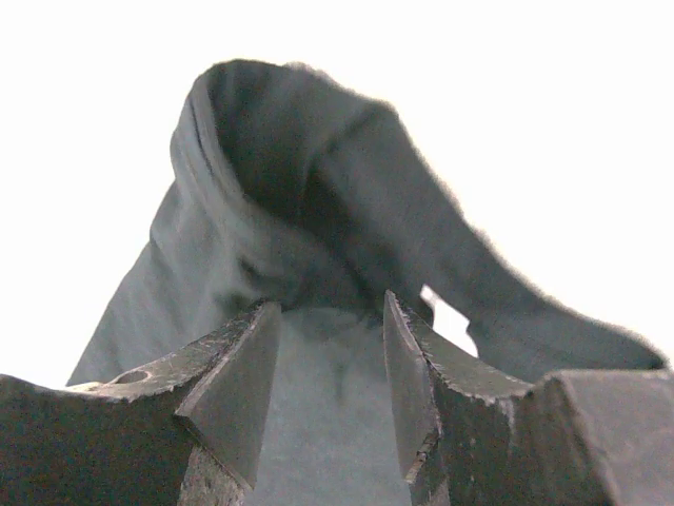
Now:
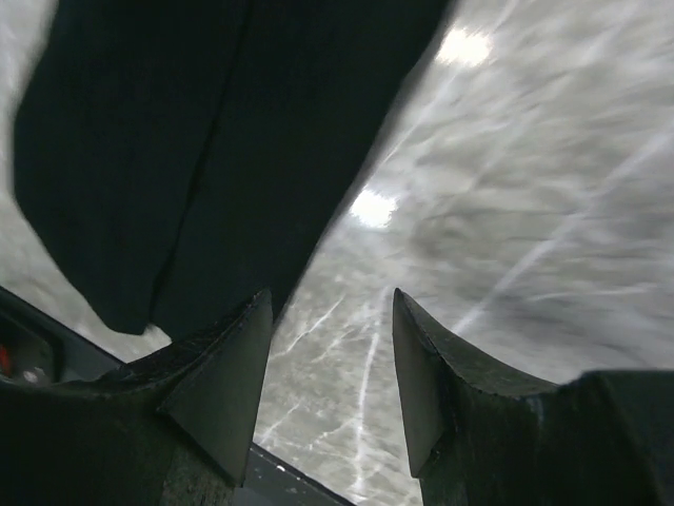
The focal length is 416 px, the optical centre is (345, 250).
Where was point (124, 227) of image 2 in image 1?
out of view
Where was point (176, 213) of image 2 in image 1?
out of view
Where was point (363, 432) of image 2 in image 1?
out of view
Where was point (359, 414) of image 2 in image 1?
out of view
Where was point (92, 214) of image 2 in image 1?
out of view
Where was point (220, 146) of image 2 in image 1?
out of view
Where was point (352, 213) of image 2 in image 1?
out of view
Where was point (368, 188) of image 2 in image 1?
out of view
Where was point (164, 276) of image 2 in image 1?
out of view
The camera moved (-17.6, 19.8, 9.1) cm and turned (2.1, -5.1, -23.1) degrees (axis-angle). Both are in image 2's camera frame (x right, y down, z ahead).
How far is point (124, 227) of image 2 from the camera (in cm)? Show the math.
Match in image 1: out of view, so can't triangulate
Depth by eye ~ 27.0 cm
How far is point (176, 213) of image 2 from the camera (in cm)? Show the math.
Match in image 1: out of view, so can't triangulate
Depth by eye ~ 25.0 cm
